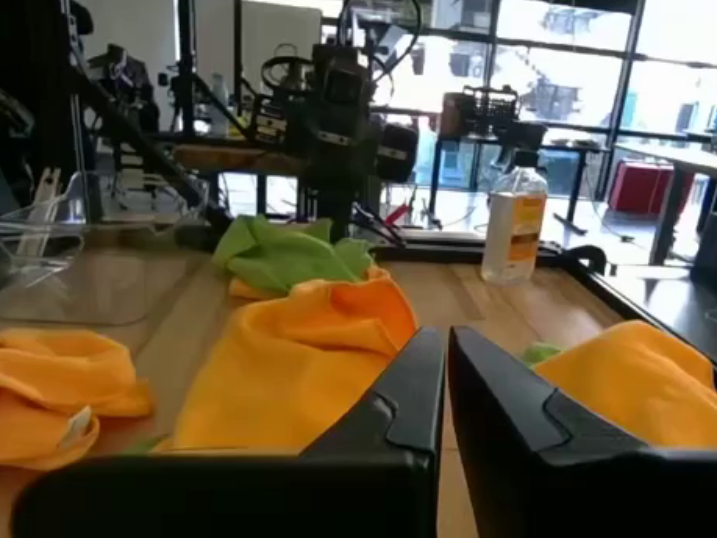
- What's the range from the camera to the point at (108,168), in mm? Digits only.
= 790
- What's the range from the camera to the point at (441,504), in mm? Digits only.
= 309
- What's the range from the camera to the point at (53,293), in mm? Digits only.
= 617
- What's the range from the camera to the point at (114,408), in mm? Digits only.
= 386
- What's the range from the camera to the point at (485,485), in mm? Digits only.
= 80
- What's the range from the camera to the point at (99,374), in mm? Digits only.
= 390
